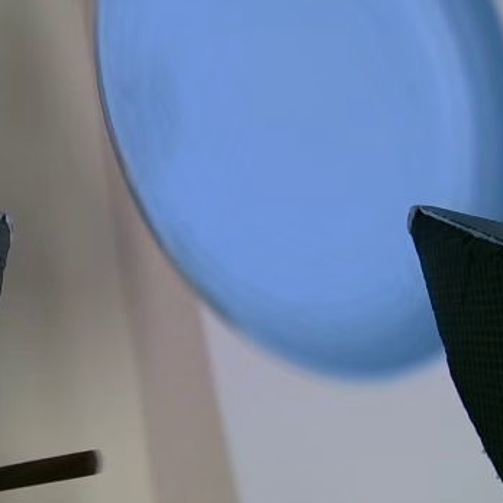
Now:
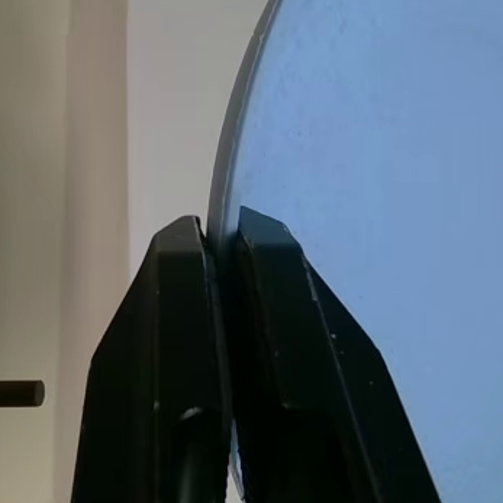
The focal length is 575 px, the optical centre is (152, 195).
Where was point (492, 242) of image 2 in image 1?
hidden
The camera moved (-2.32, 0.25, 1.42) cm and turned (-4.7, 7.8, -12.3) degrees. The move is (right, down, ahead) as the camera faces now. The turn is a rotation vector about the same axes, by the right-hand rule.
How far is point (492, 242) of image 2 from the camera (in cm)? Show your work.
Same point in image 1: hidden, so can't triangulate
Depth ≈ 14.8 cm
